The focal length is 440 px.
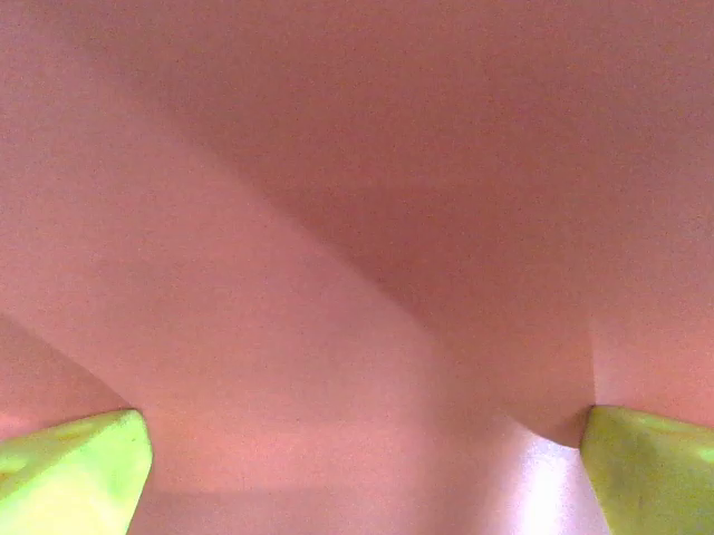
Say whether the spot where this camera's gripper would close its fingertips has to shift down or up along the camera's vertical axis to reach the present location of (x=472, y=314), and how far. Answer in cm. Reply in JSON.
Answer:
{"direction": "up", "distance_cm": 2.6}

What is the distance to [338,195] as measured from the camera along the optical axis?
74 millimetres

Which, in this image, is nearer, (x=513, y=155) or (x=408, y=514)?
(x=513, y=155)

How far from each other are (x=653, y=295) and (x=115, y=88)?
9.9 centimetres

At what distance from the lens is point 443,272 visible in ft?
0.259

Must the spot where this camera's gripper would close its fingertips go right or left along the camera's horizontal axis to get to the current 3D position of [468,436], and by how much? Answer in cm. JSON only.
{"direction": "right", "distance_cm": 2.2}

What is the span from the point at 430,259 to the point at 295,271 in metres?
0.024

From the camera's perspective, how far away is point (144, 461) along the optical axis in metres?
0.093

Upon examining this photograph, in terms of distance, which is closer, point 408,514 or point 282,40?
point 282,40

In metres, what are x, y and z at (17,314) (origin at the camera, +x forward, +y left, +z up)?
(0.083, 0.065, -0.009)

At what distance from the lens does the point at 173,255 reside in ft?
0.257

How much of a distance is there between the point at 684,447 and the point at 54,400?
0.118 meters

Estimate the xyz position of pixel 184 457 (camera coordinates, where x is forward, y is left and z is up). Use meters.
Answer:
(0.096, 0.038, -0.042)

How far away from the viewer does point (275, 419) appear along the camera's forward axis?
9.1 centimetres

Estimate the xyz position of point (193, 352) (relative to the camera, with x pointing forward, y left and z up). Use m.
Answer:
(0.086, 0.032, -0.017)

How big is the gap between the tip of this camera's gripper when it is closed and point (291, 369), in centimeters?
2.2

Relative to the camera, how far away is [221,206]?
0.075m

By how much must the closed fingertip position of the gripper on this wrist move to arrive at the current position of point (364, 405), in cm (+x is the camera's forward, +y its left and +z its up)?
(-0.4, 0.0, 0.6)

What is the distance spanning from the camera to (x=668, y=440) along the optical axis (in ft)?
0.238

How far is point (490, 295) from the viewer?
0.080 m

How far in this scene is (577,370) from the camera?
0.086m

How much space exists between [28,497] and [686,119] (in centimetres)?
11.5

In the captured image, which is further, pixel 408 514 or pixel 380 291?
pixel 408 514

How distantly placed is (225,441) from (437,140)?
0.075 m
